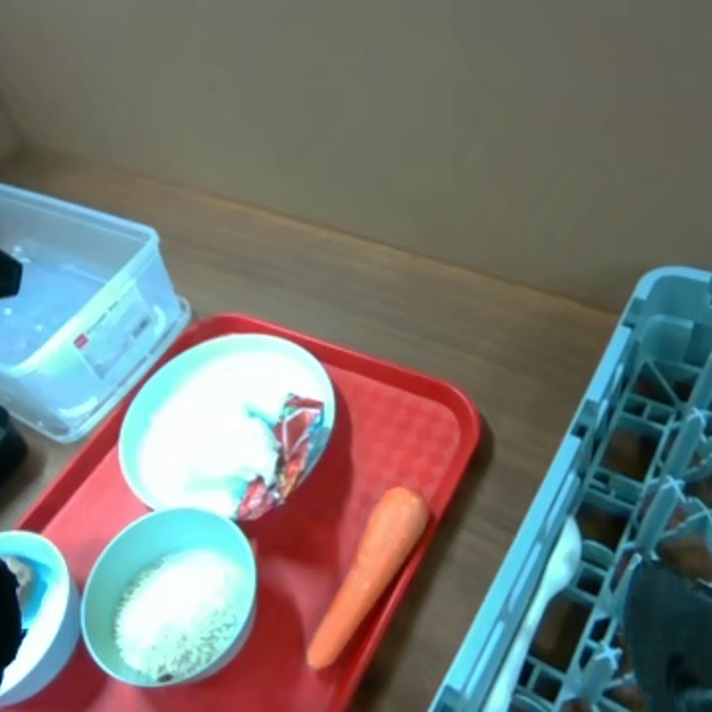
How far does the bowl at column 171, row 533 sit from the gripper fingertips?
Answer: approximately 0.396 meters
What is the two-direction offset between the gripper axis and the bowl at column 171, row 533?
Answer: left by 0.110 meters; down by 0.239 meters
